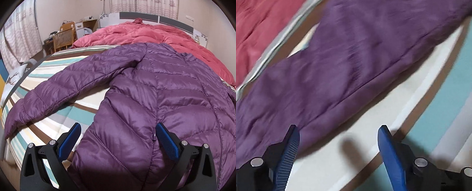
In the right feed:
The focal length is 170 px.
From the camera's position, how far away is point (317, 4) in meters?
0.27

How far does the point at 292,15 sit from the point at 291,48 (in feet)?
0.96

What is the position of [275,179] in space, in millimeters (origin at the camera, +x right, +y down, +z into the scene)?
(-35, 39, 66)

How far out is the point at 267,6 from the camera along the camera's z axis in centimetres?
60.1

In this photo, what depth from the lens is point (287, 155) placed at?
0.09 meters

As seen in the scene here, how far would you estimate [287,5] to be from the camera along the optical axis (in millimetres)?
503

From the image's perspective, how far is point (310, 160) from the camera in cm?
14.0

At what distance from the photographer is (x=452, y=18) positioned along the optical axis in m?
0.13

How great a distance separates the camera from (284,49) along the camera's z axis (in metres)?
0.25

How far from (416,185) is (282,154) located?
0.217ft

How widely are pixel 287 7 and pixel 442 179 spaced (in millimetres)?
604

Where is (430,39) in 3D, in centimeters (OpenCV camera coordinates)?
(6.9, -4.8, 13.6)

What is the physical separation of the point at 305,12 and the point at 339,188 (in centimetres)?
28.0

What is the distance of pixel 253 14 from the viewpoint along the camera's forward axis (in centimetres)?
61.6

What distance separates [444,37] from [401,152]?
0.369 ft

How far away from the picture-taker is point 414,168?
7.1cm

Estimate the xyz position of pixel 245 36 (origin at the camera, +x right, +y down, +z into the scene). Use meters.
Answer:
(-0.432, -0.233, 0.568)
